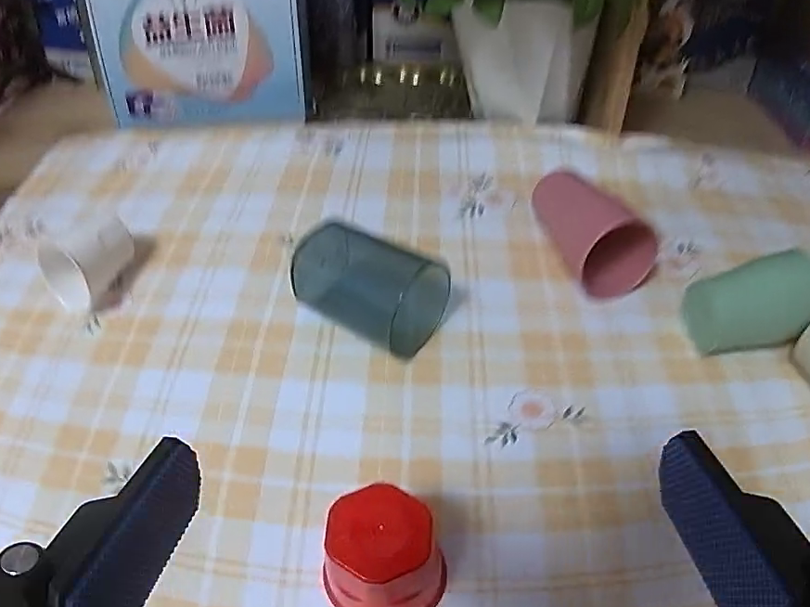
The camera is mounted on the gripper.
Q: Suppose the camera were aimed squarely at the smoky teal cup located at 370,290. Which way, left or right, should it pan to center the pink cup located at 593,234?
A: Right.
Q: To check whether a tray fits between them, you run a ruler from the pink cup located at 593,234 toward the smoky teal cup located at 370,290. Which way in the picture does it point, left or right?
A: Left.
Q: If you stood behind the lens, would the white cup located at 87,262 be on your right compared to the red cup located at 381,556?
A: No.
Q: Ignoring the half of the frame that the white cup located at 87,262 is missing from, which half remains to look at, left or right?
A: Left.
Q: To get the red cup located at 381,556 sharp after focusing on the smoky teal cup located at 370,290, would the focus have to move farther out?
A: No.
